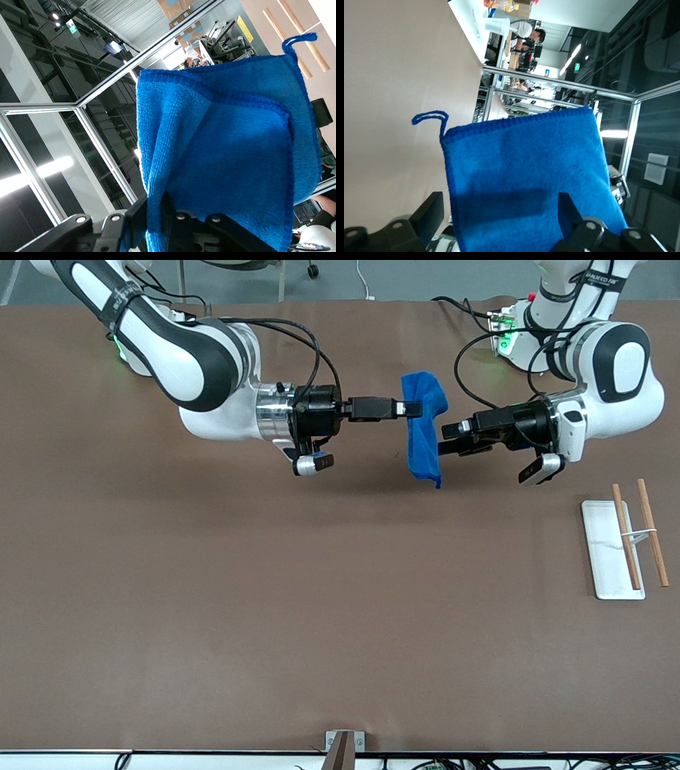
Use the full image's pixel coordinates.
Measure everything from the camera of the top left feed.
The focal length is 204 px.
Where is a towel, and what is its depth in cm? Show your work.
Location: (231, 153)
Edge pixels: (139, 148), (318, 141)
Span in pixels = √((318 - 139)² + (148 - 141)²) = 179 px
True span ≈ 13.2 cm
Depth = focal length · true span / span in pixels = 204 · 13.2 / 179 = 15.0 cm
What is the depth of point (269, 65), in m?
0.15
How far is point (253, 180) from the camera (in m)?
0.14
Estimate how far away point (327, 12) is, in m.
0.55
